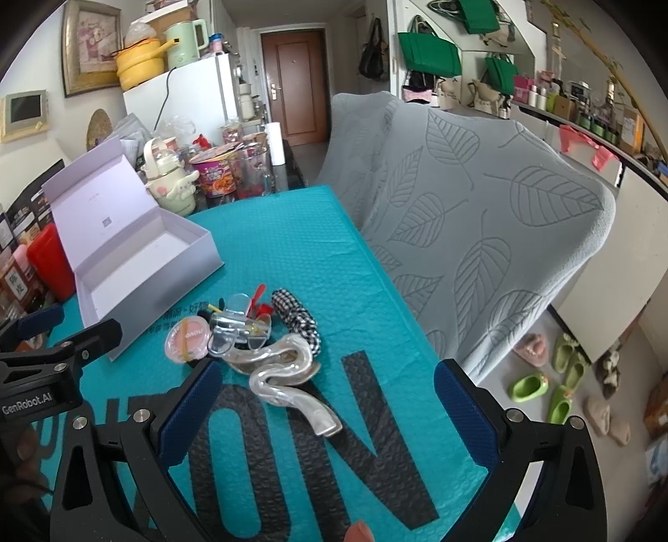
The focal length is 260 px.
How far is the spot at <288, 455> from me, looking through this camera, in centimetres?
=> The camera is separated from the spot at <288, 455> by 17.3cm.
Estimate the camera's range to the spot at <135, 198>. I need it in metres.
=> In this image, the depth of the spot at <135, 198> is roughly 0.391m.
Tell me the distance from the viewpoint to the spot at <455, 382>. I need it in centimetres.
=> The distance from the camera to the spot at <455, 382> is 8.6cm.
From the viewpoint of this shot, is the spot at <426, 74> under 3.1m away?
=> Yes.
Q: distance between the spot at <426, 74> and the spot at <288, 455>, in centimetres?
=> Measured point to point, the spot at <426, 74> and the spot at <288, 455> are 207.2cm apart.
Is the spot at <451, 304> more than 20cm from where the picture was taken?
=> Yes.
